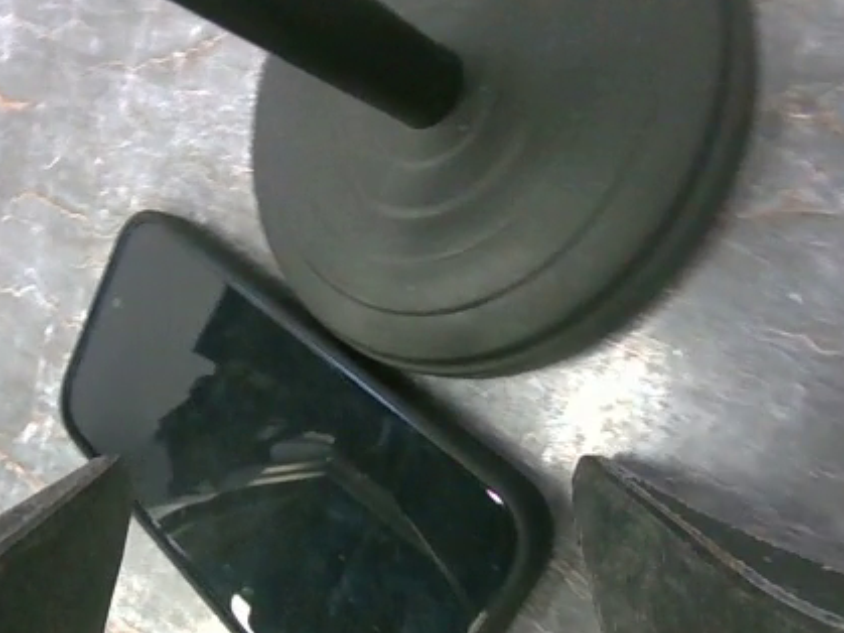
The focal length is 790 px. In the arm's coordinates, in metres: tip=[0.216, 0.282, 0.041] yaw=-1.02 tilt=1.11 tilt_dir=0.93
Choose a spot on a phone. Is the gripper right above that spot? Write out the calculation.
Phone: pixel (363, 545)
Going straight down, the gripper lands at: (410, 474)
Gap right in the image ≈ -0.013 m
Gap up in the image ≈ -0.015 m
Image right, in the arm's axes = (cos(yaw), sin(yaw)) = (cos(-1.02), sin(-1.02)) = (0.523, -0.852)
Image up, in the arm's axes = (-sin(yaw), cos(yaw)) = (0.852, 0.523)
Move = gap right × image right + gap up × image up = -0.013 × (0.523, -0.852) + (-0.015) × (0.852, 0.523) = (-0.020, 0.003) m
New position = tip + move = (0.216, 0.282) + (-0.020, 0.003) = (0.196, 0.285) m
Distance to move = √((-0.020)² + 0.003²) = 0.02022 m
Lined up (within 0.02 m)? 0.02022 ≥ 0.02, so no
